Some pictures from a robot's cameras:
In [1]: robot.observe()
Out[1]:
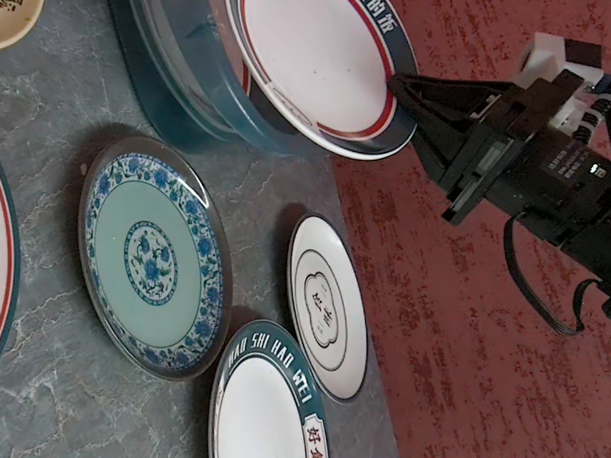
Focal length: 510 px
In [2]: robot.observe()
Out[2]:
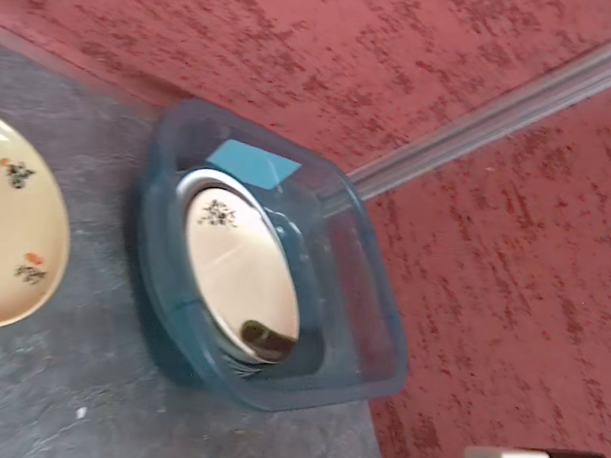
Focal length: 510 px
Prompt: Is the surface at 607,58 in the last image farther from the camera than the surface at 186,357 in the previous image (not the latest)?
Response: Yes

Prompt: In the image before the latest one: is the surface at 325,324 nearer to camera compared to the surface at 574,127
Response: No

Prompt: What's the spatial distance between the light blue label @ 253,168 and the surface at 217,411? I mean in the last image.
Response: 0.242 meters

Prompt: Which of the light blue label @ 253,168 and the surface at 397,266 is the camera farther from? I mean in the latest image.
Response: The surface at 397,266

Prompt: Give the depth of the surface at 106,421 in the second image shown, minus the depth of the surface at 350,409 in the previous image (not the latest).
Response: -0.241 meters

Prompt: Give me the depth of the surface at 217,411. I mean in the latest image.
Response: 0.453 meters

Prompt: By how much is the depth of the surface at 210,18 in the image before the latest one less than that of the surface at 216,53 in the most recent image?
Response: 0.219 meters

